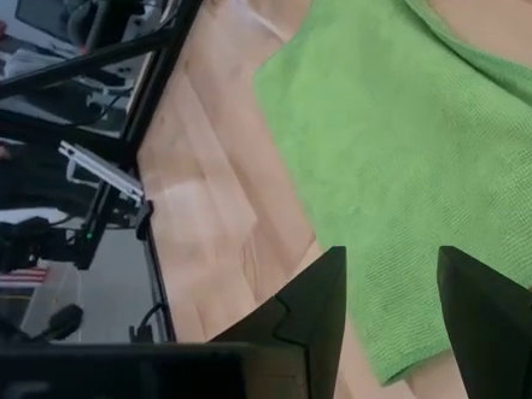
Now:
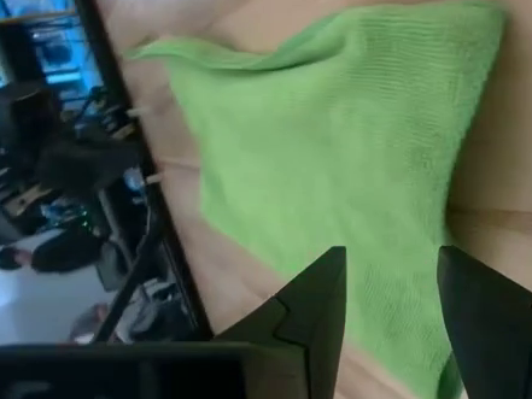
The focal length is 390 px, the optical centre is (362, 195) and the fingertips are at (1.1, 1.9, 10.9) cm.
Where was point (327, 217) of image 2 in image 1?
[394, 186]
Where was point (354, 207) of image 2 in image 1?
[431, 206]
